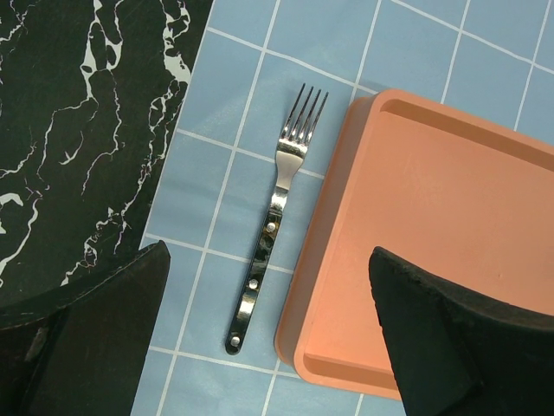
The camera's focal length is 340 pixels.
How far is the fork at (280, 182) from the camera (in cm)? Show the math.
Real size ≈ 21.4 cm
Opposite edges: (225, 346), (313, 88)
Size in the image = √((313 − 225)² + (346 − 88)²) = 273 px
Depth = focal length × real size ÷ size in the image = 340 × 21.4 ÷ 273 = 26.7 cm
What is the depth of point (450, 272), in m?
0.287
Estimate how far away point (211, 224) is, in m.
0.261
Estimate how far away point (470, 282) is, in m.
0.291
